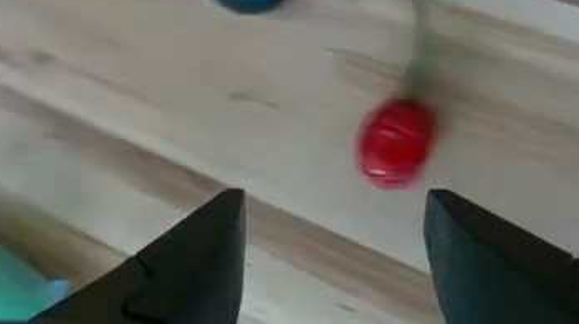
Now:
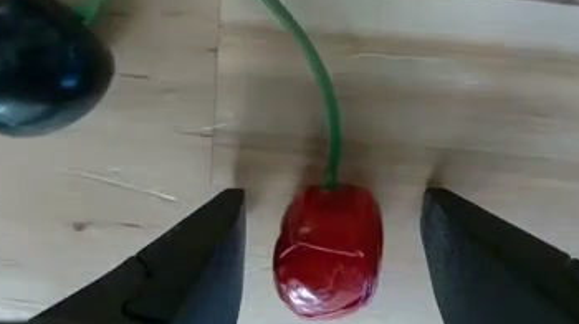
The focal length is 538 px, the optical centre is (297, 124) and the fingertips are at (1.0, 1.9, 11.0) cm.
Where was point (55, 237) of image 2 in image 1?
[218, 100]
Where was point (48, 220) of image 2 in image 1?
[218, 88]
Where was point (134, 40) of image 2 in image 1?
out of view
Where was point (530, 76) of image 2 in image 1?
[568, 61]
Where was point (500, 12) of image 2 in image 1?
[555, 11]
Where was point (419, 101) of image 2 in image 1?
[484, 61]
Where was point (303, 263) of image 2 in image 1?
[376, 144]
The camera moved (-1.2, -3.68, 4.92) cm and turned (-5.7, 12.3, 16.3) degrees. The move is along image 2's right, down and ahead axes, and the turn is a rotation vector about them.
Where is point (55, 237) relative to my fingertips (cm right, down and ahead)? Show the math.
Same point in image 1: (218, 100)
Lens distortion: small
Without the rotation = (218, 100) rotated by (5.7, -12.3, -16.3) degrees = (83, 85)
Disparity in y = 85 - 237 = -152 px
Pixels from centre = 85 - 124 = -39 px
Depth = (focal length · move down - pixels from centre · move ahead) / disparity = (538 · (-3.68) - (-39) · 4.92) / (-152) = (-1979.84 - (-191.88)) / (-152) = -1787.96 / (-152) = 11.8 cm
Right of the camera = (x - centre x) · depth / focal length = (55 - 297) · 11.8 / 538 = -5.3 cm
Down from the camera = (y - centre y) · depth / focal length = (237 - 124) · 11.8 / 538 = 2.5 cm
From the fingertips = (right, down, depth) - fingertips = (-5.3, 2.5, 11.8) - (1.0, 1.9, 11.0) = (-6.3, 0.6, 0.8) cm
Between the fingers? no
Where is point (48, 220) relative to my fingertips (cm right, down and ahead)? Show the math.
Same point in image 1: (218, 88)
Lens distortion: small
Without the rotation = (218, 88) rotated by (5.7, -12.3, -16.3) degrees = (79, 73)
Disparity in y = 73 - 220 = -147 px
Pixels from centre = 73 - 124 = -51 px
Depth = (focal length · move down - pixels from centre · move ahead) / disparity = (538 · (-3.68) - (-51) · 4.92) / (-147) = (-1979.84 - (-250.92)) / (-147) = -1728.92 / (-147) = 11.8 cm
Right of the camera = (x - centre x) · depth / focal length = (48 - 297) · 11.8 / 538 = -5.5 cm
Down from the camera = (y - centre y) · depth / focal length = (220 - 124) · 11.8 / 538 = 2.1 cm
From the fingertips = (right, down, depth) - fingertips = (-5.5, 2.1, 11.8) - (1.0, 1.9, 11.0) = (-6.5, 0.2, 0.8) cm
Between the fingers? no
